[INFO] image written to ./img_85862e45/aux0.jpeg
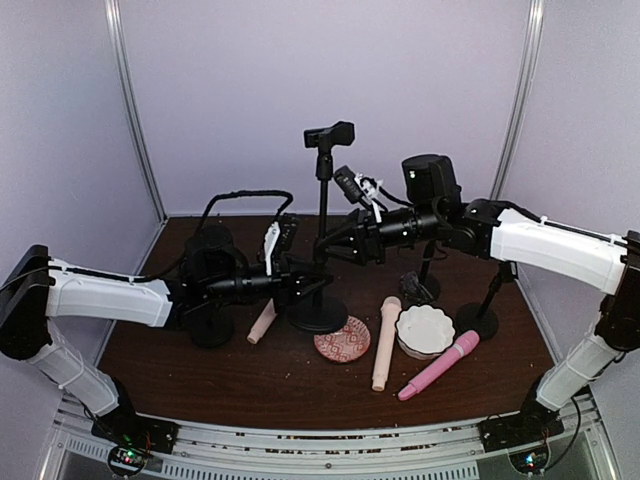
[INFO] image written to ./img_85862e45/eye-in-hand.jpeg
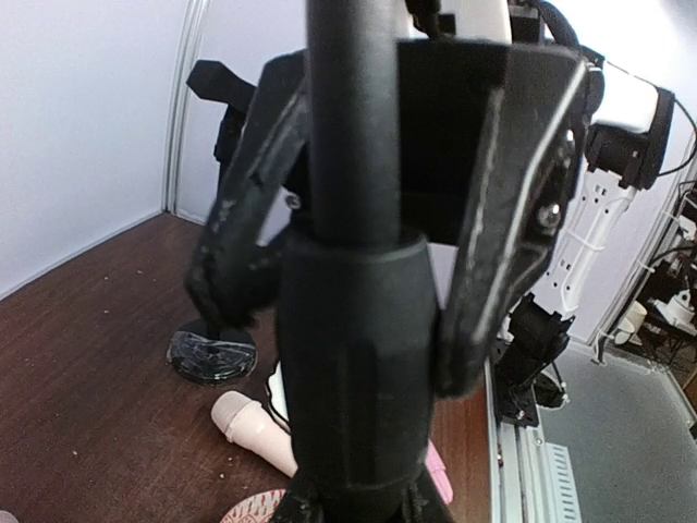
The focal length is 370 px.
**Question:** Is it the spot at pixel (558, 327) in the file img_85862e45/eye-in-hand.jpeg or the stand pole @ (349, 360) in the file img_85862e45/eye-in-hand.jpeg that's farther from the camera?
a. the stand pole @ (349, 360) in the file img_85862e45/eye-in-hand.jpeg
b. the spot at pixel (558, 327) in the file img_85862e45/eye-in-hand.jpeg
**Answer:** b

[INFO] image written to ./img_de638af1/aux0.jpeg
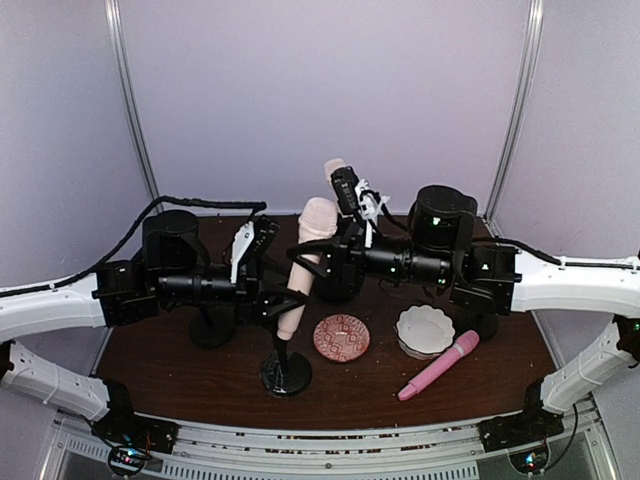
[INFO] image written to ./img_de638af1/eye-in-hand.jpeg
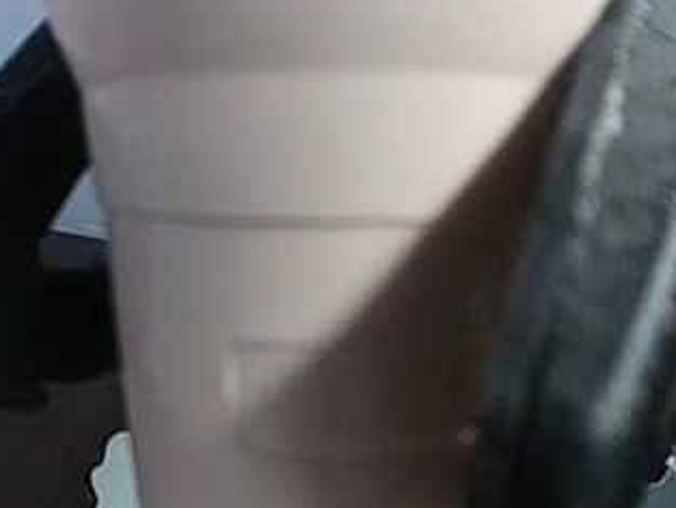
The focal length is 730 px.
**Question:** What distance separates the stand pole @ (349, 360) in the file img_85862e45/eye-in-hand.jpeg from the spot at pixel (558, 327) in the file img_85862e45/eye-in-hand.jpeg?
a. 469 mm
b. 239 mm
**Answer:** a

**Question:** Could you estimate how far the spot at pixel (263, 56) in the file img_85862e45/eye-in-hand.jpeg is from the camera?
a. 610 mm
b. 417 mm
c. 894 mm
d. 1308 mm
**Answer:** a

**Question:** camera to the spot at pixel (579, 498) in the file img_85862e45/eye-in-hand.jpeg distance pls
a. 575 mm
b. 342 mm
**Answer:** b

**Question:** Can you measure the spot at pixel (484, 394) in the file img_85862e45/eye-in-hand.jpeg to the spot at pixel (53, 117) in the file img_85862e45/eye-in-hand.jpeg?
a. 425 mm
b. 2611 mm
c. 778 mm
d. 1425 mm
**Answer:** c

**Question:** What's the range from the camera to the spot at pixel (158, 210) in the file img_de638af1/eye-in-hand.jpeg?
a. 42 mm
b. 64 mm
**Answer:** a

